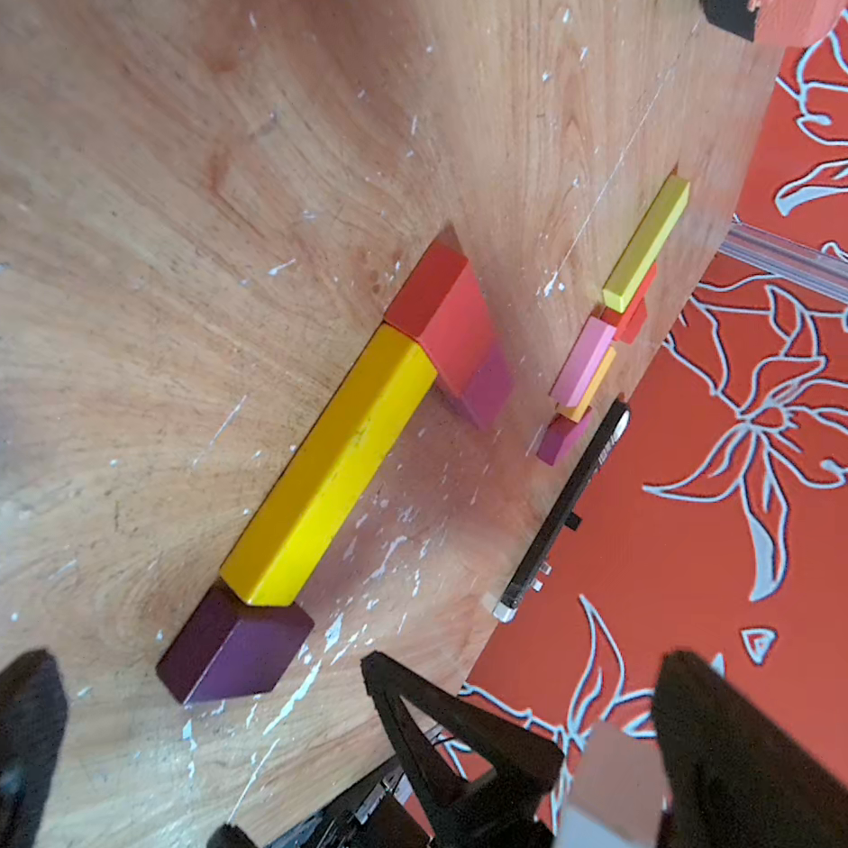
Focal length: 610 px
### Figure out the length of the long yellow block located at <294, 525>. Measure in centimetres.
9.0 cm

